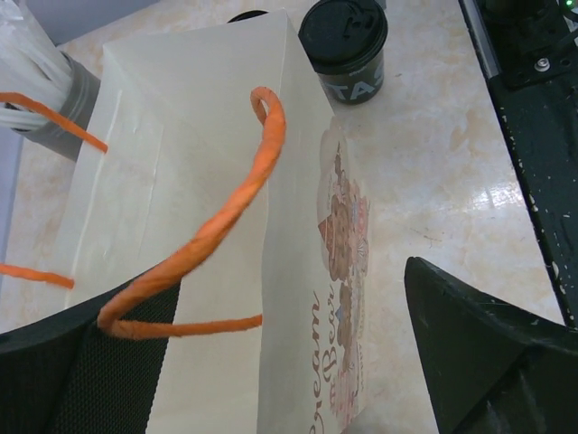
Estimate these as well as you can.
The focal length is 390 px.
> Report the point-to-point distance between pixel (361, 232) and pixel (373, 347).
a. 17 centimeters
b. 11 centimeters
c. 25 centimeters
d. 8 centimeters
b
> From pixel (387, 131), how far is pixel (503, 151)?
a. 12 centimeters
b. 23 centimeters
a
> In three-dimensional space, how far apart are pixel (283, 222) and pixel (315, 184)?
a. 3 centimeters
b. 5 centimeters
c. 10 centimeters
b
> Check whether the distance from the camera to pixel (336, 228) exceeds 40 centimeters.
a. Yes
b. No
b
